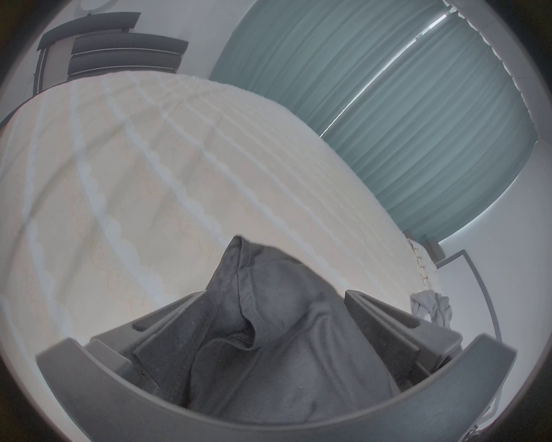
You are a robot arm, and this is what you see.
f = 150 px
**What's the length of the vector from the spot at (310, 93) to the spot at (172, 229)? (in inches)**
About 62.5 in.

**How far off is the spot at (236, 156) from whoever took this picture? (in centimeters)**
About 23.3 cm.

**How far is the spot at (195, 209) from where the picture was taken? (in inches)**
About 5.6 in.

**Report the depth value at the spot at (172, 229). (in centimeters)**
About 11.8 cm.

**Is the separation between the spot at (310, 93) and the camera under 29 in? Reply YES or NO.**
NO.

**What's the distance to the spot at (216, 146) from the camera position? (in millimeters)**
About 218 mm.

